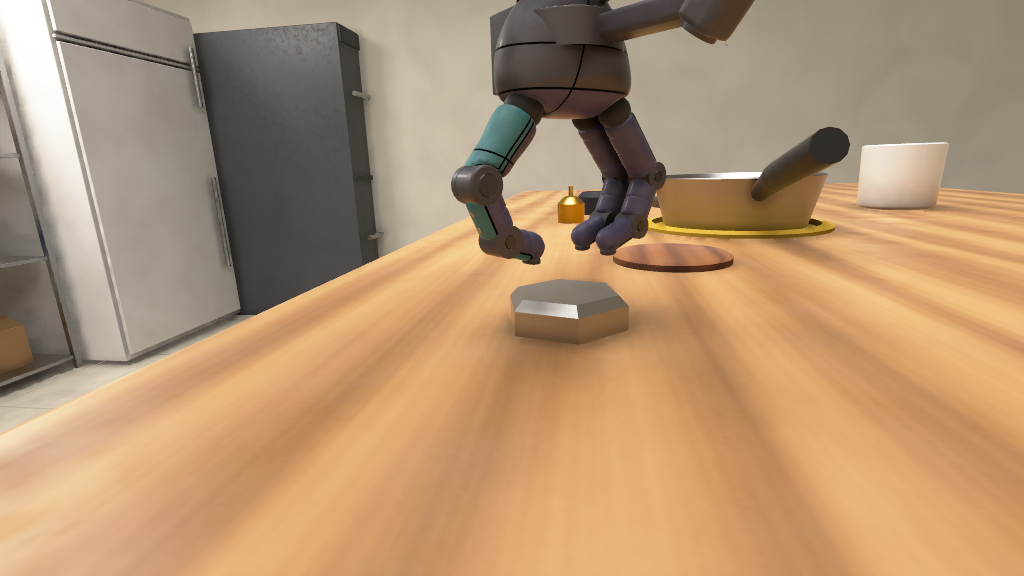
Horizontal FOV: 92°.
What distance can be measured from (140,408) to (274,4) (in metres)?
3.633

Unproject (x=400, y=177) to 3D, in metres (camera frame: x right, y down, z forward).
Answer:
(-0.715, -0.709, 3.168)

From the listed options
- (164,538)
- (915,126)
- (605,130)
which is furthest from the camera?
(915,126)

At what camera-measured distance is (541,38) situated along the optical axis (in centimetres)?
16.3

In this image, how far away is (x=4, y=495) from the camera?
10.6 cm

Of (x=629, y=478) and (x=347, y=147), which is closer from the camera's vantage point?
(x=629, y=478)

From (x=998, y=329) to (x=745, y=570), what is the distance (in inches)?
7.03

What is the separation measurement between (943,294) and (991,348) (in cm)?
7.7

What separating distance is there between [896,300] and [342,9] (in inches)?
135.10

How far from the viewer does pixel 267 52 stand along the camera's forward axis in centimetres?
284.8

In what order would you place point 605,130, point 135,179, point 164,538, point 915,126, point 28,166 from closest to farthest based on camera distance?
point 164,538 → point 605,130 → point 28,166 → point 135,179 → point 915,126

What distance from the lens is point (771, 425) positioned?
12.3cm

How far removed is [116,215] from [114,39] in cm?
84.9

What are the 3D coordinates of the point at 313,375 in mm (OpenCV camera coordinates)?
(-65, 29, 163)

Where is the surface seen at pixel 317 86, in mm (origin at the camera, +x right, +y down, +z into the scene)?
(-1123, -1164, 2853)

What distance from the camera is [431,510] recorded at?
9.7cm

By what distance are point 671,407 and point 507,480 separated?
0.175ft

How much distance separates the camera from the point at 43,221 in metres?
2.308

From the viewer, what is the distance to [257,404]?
144 mm

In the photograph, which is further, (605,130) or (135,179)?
(135,179)

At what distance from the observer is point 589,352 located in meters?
0.175

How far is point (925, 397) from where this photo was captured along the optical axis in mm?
135

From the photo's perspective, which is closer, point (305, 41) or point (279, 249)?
point (305, 41)
